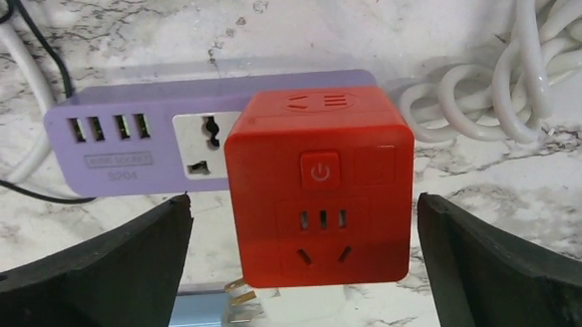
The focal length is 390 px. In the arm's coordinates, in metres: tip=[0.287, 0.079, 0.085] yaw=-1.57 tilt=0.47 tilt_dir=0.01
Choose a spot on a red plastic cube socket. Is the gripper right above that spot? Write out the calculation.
Red plastic cube socket: pixel (320, 161)
Where the gripper would land: (306, 205)
Offset right in the picture ≈ 0.005 m
Offset up in the picture ≈ 0.029 m
Picture right, in the arm's axes = (cos(yaw), sin(yaw)) = (cos(-1.57), sin(-1.57)) = (0.001, -1.000)
Picture up, in the arm's axes = (-sin(yaw), cos(yaw)) = (1.000, 0.001)
Move = offset right * picture right + offset up * picture up = 0.005 * (0.001, -1.000) + 0.029 * (1.000, 0.001) = (0.029, -0.005) m
New position = tip + move = (0.287, 0.079) + (0.029, -0.005) = (0.316, 0.074) m
Distance to move = sqrt(0.029^2 + (-0.005)^2) = 0.029 m
Lined up (within 0.02 m)? 0.029 >= 0.02, so no
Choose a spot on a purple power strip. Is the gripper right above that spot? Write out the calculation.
Purple power strip: pixel (101, 163)
Where the gripper would land: (306, 205)
Offset right in the picture ≈ -0.102 m
Offset up in the picture ≈ 0.000 m
Picture right, in the arm's axes = (cos(yaw), sin(yaw)) = (cos(-1.57), sin(-1.57)) = (0.001, -1.000)
Picture up, in the arm's axes = (-sin(yaw), cos(yaw)) = (1.000, 0.001)
Move = offset right * picture right + offset up * picture up = -0.102 * (0.001, -1.000) + 0.000 * (1.000, 0.001) = (0.000, 0.102) m
New position = tip + move = (0.287, 0.079) + (0.000, 0.102) = (0.287, 0.181) m
Distance to move = sqrt(0.000^2 + 0.102^2) = 0.102 m
Lined up (within 0.02 m)? 0.102 >= 0.02, so no
